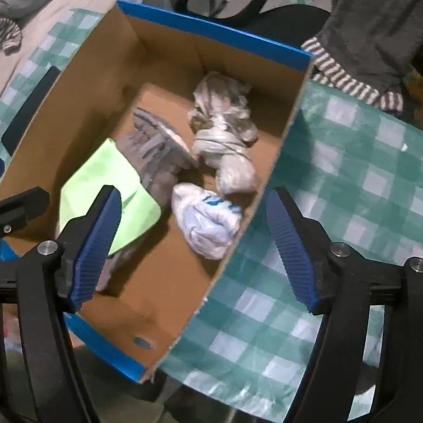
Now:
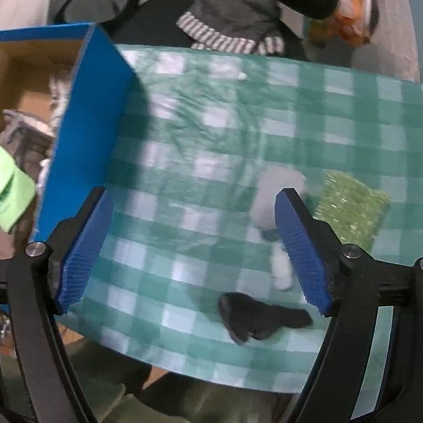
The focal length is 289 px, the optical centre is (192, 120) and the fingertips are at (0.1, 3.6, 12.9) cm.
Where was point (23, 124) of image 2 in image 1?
[169, 140]
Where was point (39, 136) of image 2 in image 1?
[184, 158]
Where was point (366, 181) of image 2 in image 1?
out of view
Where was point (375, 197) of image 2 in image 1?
out of view
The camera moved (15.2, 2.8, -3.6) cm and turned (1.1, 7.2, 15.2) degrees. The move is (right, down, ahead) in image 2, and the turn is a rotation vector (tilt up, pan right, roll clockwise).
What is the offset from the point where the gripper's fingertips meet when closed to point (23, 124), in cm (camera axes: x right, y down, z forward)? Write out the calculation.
In image 1: (169, 140)
Lens distortion: too large to triangulate
Estimated depth ~ 30.2 cm
Right of the camera ~ -20.2 cm
Down from the camera ~ 0.5 cm
From the fingertips = (right, down, depth) - fingertips = (-20.2, 0.5, 30.2) - (0.1, 3.6, 12.9) = (-20.3, -3.1, 17.3) cm
Between the fingers? no
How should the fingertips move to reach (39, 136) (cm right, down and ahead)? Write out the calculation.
In image 1: (184, 158)
Lens distortion: too large to triangulate
Estimated depth ~ 31.6 cm
Right of the camera ~ -18.6 cm
Down from the camera ~ 1.9 cm
From the fingertips = (right, down, depth) - fingertips = (-18.6, 1.9, 31.6) - (0.1, 3.6, 12.9) = (-18.7, -1.7, 18.7) cm
Between the fingers? no
